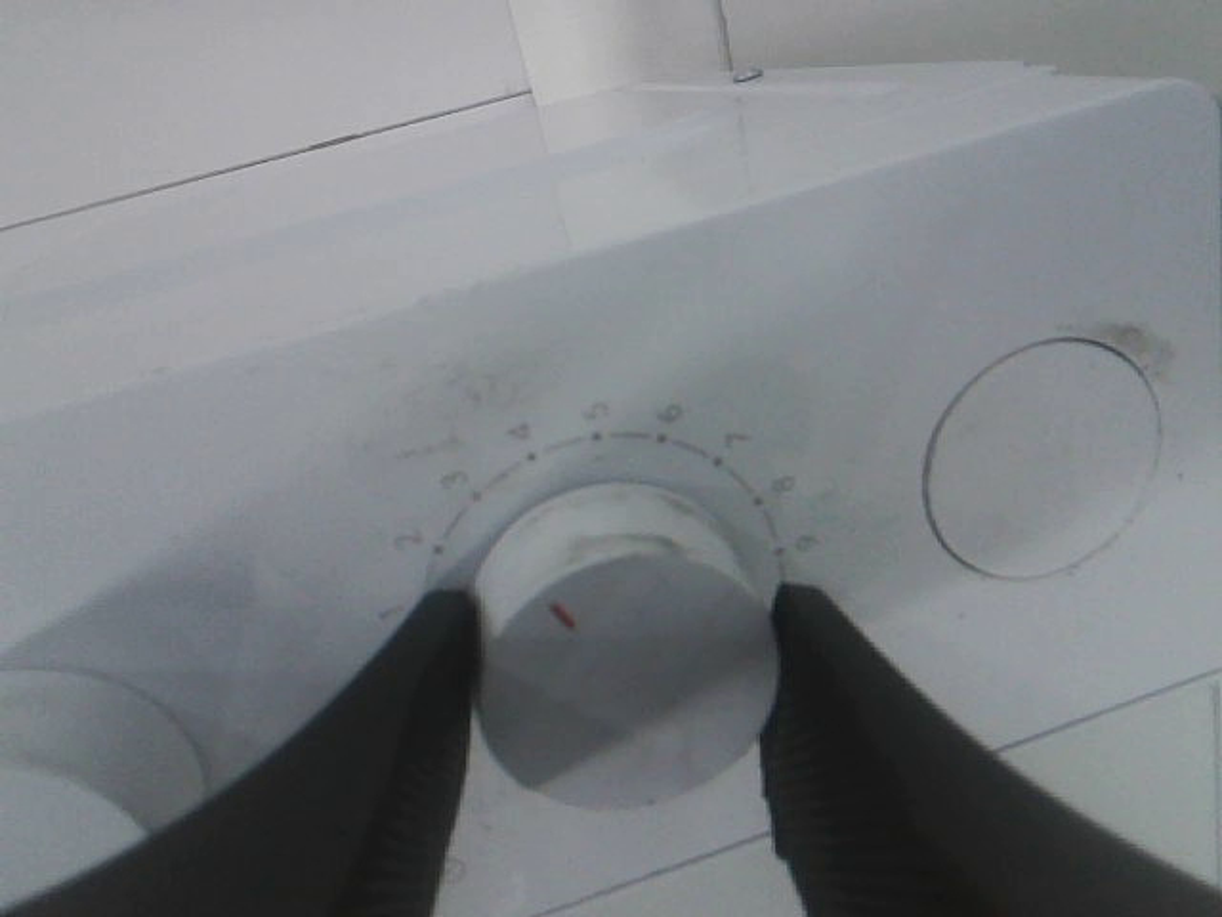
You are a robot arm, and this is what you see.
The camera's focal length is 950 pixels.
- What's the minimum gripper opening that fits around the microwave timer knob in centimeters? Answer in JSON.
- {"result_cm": 3}
